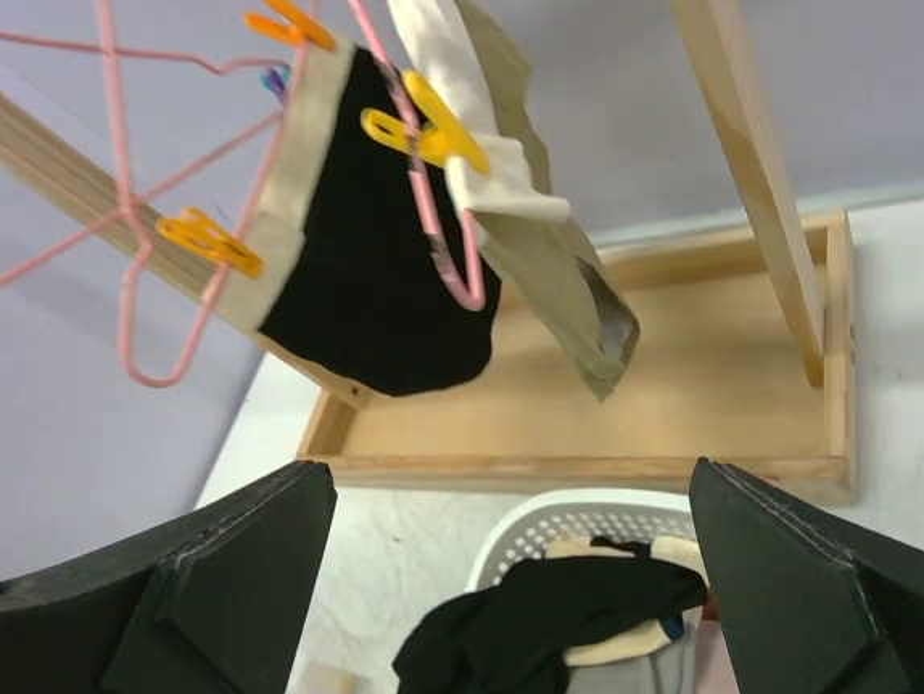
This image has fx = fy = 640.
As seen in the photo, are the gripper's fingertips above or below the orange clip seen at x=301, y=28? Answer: Below
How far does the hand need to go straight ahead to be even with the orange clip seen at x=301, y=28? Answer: Roughly 38.7 centimetres
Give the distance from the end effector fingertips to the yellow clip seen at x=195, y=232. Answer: Roughly 28.7 centimetres
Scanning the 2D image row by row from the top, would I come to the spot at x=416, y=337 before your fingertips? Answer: Yes
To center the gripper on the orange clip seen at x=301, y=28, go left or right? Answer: Left
